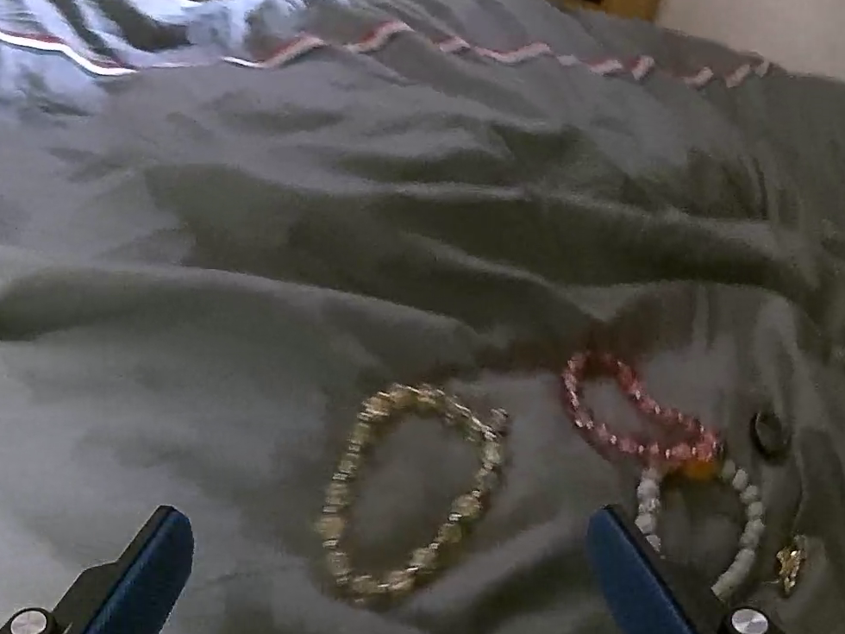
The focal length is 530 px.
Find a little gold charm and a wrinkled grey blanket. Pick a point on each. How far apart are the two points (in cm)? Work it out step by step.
Little gold charm: at (400, 401), depth ≈ 17.3 cm
Wrinkled grey blanket: at (171, 253), depth ≈ 18.6 cm
Offset in the image plane ≈ 10.3 cm
Depth offset = 18.6 − 17.3 = 1.3 cm
Distance = √(offset in the image plane² + depth offset²) = √(10.3² + 1.3²) = 10.4 cm
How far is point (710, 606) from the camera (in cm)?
7.2
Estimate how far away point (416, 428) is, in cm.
16.9
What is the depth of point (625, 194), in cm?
26.1
